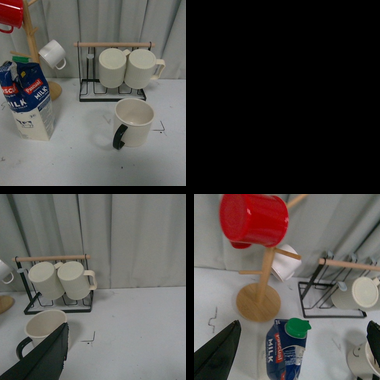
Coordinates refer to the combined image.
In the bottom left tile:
Along the approach vector, what's the offset from the TCP to the cup at column 42, row 326? Use centimeters. Use a full sentence. The axial distance from the jaws to the cup at column 42, row 326 is 22.0 cm.
how far is the cup at column 42, row 326 off the gripper centerline, left or right? Use centimeters. Use a full sentence. Taken left-right from the claw, the cup at column 42, row 326 is located 19.1 cm to the left.
Looking through the gripper camera, what's the vertical distance between the gripper's aim line and the cup at column 42, row 326? Use centimeters. Use a full sentence. In the wrist view, the vertical jog that puts the tool tip in line with the cup at column 42, row 326 is 21.4 cm down.
